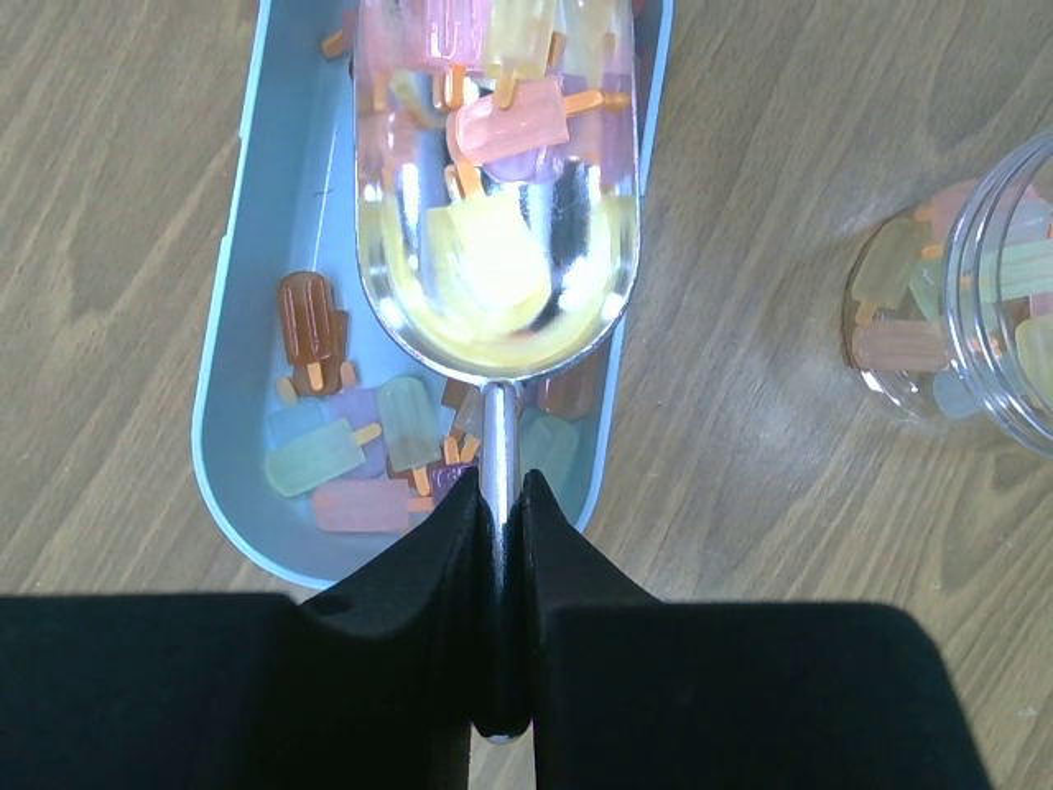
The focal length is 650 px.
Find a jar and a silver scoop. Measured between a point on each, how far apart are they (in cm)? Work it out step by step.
Jar: at (948, 300), depth ≈ 14.9 cm
Silver scoop: at (499, 262), depth ≈ 13.4 cm
Offset in the image plane ≈ 10.4 cm
Depth offset = 14.9 − 13.4 = 1.5 cm
Total distance = √(offset in the image plane² + depth offset²) = √(10.4² + 1.5²) = 10.5 cm
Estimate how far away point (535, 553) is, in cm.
9.6
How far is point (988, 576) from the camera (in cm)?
19.9
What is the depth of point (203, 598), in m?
0.04
